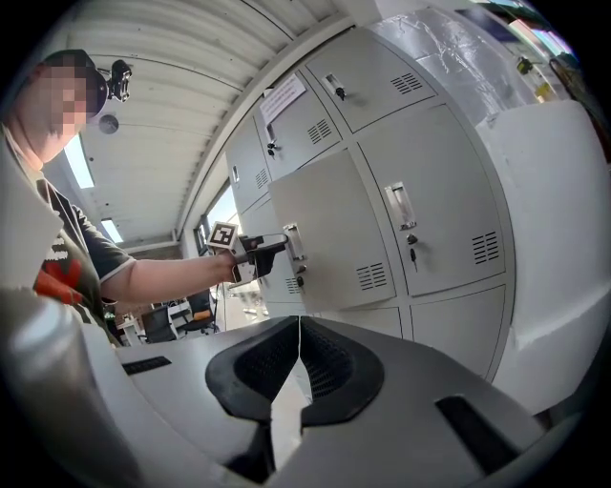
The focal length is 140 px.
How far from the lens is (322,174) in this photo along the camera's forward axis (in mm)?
377

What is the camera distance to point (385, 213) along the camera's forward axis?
317mm

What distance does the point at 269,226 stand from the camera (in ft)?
1.837

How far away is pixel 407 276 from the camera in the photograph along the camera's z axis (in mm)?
304

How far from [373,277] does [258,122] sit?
76.2 cm

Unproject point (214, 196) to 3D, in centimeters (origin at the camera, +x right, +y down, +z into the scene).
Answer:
(-168.8, -91.4, 240.1)

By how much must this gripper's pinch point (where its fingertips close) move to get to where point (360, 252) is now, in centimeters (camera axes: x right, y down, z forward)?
(15.6, -3.4, 25.7)

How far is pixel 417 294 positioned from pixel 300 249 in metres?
0.331

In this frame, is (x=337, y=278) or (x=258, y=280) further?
(x=258, y=280)

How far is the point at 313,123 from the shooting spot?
0.378 meters

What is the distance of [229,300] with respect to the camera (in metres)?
1.474

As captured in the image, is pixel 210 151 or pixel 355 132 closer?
pixel 355 132

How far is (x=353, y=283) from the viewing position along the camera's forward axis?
1.239ft

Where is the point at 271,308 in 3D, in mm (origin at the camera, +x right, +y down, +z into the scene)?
(-154, 304, 650)

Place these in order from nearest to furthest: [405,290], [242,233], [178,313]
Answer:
[405,290]
[242,233]
[178,313]

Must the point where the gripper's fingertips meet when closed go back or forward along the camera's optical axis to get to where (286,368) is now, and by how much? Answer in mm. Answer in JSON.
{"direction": "back", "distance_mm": 20}

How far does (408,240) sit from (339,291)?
0.731 ft

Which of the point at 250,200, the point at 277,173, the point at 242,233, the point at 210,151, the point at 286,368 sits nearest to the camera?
the point at 286,368

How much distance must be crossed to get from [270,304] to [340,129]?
0.734 m

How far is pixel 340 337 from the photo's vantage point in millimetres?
76

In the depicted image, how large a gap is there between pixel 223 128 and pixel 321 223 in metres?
1.820

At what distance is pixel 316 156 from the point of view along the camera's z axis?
1.301 ft

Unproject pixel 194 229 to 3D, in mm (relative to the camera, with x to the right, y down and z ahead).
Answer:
(-2913, -423, 3297)

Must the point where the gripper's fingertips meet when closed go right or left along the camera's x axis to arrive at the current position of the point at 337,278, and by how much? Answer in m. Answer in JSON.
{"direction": "right", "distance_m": 0.101}

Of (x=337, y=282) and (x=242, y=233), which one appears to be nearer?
(x=337, y=282)

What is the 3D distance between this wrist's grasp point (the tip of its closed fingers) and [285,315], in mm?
558

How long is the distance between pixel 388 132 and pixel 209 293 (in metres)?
3.070
